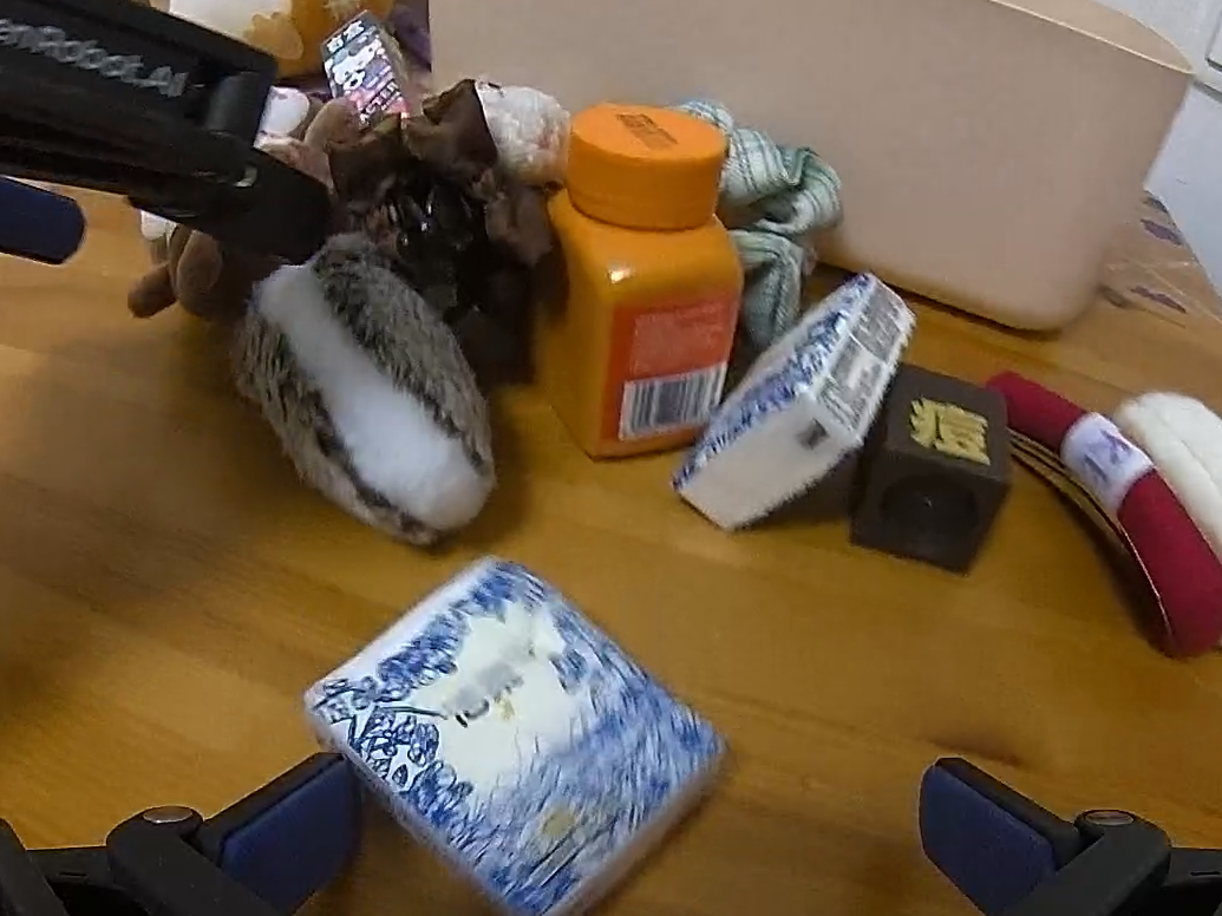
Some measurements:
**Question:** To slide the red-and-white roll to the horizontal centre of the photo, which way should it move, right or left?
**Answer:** left

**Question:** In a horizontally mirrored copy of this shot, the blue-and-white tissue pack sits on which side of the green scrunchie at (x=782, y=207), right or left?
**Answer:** right

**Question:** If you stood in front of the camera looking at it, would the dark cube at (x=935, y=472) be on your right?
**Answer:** no

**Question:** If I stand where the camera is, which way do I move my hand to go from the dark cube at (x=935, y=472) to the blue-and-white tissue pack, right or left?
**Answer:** left

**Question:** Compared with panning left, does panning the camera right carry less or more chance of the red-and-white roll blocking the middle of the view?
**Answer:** more

